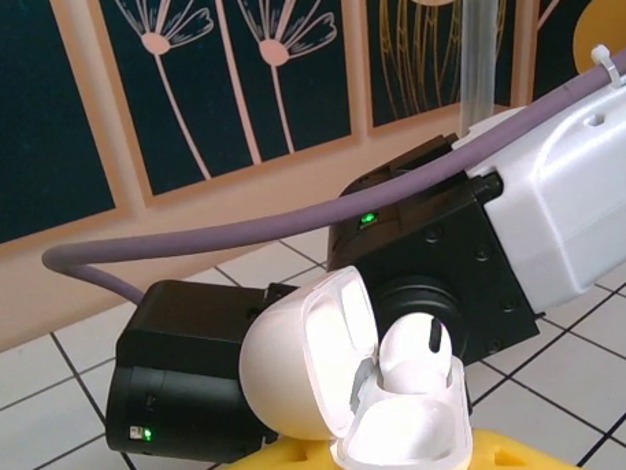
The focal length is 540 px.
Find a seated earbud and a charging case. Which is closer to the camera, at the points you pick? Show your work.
Seated earbud: pixel (415, 345), depth ≈ 10.6 cm
Charging case: pixel (400, 448), depth ≈ 8.3 cm
Comparison: 8.3 < 10.6
Answer: charging case
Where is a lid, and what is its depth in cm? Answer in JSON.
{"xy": [306, 345], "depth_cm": 7.4}
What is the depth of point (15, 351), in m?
0.575
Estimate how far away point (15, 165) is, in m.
0.534
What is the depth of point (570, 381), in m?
0.498
